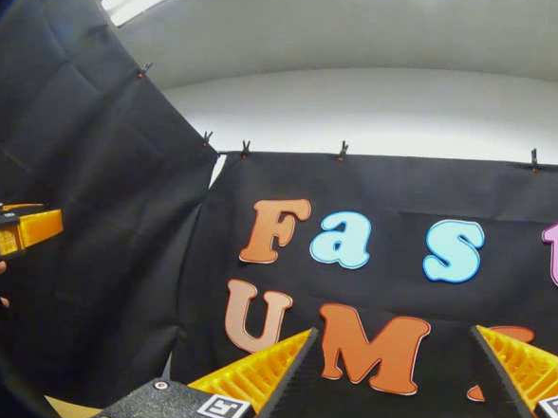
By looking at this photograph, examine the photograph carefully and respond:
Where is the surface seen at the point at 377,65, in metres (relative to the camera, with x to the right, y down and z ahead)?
(0.739, -1.393, 2.242)

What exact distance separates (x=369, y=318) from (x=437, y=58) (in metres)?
2.284

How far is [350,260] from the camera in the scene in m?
0.872

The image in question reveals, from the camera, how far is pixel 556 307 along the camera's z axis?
0.506 m

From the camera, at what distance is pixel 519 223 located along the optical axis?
25.95 inches

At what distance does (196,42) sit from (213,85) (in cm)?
67.5

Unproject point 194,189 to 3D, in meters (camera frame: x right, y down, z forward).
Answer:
(-0.369, -0.089, 1.261)

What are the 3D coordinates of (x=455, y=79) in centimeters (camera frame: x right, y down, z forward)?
(125.7, -115.8, 184.5)

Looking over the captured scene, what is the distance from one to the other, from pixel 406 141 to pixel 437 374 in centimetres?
160.8

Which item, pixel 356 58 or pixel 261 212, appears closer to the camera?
pixel 261 212

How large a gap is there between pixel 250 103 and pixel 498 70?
7.088ft

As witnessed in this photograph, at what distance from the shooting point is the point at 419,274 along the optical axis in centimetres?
75.0

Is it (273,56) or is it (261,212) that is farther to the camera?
(273,56)

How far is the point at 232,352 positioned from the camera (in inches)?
37.58

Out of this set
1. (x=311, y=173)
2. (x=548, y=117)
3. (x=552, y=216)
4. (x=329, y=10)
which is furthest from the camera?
(x=329, y=10)

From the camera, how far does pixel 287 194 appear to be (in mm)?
1123

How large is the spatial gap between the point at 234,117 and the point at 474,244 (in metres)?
2.357

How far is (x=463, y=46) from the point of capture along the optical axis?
168.6 centimetres

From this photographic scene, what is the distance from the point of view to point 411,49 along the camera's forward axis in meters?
1.931

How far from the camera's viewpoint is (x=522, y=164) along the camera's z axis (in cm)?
74.0

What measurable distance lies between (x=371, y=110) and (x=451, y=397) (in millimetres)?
2026

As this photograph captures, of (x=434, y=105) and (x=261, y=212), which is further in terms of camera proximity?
(x=434, y=105)

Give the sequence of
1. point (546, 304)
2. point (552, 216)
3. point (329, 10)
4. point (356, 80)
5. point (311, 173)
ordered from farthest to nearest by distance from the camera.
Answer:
1. point (356, 80)
2. point (329, 10)
3. point (311, 173)
4. point (552, 216)
5. point (546, 304)
